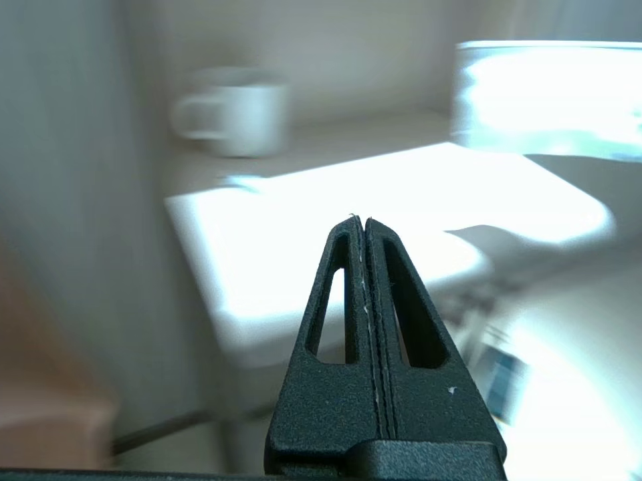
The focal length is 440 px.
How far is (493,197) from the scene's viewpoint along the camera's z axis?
51.0 centimetres

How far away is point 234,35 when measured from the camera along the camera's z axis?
0.586 metres

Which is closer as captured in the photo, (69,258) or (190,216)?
(190,216)

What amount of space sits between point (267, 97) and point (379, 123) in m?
0.187

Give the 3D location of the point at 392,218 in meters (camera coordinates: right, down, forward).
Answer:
(0.076, -0.024, 0.468)

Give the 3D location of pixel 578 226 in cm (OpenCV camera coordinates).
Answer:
(29.7, -1.6, 49.8)

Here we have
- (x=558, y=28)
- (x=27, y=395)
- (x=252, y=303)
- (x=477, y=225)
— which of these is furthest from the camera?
(x=558, y=28)

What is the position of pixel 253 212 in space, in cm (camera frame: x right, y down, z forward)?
(-7.2, -3.0, 46.8)

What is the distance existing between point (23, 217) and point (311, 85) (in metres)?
0.461

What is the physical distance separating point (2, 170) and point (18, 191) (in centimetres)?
3.6

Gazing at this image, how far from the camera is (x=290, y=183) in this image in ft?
1.691

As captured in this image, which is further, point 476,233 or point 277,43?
point 277,43

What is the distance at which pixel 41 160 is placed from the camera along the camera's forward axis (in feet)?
1.887

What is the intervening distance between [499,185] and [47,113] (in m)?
0.567

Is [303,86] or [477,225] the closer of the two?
[477,225]

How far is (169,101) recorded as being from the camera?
0.587 meters

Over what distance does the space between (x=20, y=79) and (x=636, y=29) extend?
3.758 feet

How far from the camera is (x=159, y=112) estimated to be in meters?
0.587

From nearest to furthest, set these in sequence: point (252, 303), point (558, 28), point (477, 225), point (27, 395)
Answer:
point (252, 303) → point (477, 225) → point (27, 395) → point (558, 28)

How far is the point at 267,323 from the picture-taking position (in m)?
0.371

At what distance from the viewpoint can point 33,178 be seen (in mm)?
587

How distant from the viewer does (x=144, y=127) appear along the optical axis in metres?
0.591

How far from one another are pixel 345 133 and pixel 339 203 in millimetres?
181
